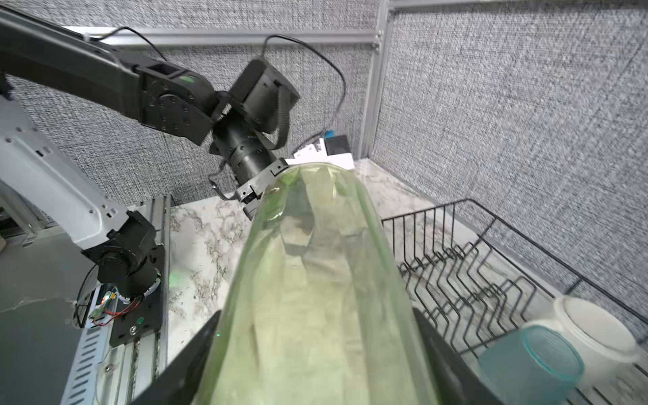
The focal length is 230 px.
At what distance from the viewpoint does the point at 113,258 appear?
0.357m

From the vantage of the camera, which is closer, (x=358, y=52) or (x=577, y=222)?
(x=577, y=222)

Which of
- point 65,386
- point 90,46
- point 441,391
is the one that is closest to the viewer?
point 441,391

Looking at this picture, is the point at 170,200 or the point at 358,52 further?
the point at 358,52

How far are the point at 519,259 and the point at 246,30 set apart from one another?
0.853 metres

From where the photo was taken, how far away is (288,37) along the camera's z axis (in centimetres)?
62.4

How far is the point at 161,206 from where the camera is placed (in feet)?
2.128

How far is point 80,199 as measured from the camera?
0.320 meters

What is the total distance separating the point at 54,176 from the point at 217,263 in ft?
0.952

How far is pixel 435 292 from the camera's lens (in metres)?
0.451

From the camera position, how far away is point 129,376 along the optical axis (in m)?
0.335

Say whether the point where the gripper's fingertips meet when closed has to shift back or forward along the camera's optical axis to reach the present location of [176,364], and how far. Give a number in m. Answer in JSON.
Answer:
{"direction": "back", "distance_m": 0.029}

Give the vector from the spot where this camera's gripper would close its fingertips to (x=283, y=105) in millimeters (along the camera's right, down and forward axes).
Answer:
(-36, -149, 173)

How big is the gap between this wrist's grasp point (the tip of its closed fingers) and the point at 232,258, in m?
0.461

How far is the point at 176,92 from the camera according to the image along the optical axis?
0.829 feet

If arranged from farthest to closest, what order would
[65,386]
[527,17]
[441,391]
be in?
[527,17] → [65,386] → [441,391]

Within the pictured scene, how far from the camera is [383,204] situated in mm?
674

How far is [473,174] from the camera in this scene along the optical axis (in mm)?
618

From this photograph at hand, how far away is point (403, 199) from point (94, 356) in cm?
73.5

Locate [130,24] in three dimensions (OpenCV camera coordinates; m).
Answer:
(-0.401, -0.347, 0.492)

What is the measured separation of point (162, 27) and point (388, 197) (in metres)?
0.707

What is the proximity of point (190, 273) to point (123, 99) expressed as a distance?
34.7 centimetres

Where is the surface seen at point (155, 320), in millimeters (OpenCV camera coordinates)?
(-274, 204, 390)

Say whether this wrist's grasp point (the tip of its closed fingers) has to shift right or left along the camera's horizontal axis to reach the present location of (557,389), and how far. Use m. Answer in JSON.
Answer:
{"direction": "right", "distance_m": 0.266}

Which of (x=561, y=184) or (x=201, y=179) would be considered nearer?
(x=561, y=184)

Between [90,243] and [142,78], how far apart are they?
260 mm

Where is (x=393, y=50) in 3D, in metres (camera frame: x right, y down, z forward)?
(0.262, -0.446, 0.749)
